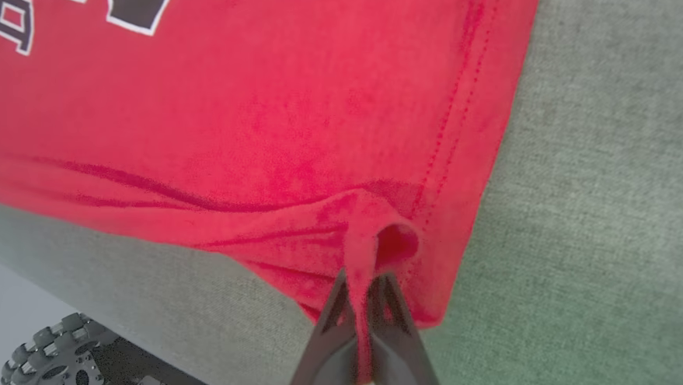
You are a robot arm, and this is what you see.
[request] Which one's nearer, the point at x=546, y=324 or the point at x=263, y=236? Reply in plain English.
[reply] Measured from the camera, the closer of the point at x=546, y=324 and the point at x=263, y=236 is the point at x=546, y=324.
[request] How far off is the point at x=223, y=365 from whoever took this picture? Give it in inches. Reply in plain English.
[reply] The depth of the point at x=223, y=365 is 5.9 in.
[request] Is the separation between the point at x=185, y=246 and the camera under 3 in? (Y/N)
[reply] N.
[request] From where this photo was taken, how far away is the point at x=496, y=225? Give it in inches. Reply in plain English.
[reply] Looking through the camera, the point at x=496, y=225 is about 4.5 in away.
[request] From the viewpoint of this shot, is the point at x=534, y=151 under 3.3 in away? (Y/N)
[reply] N.
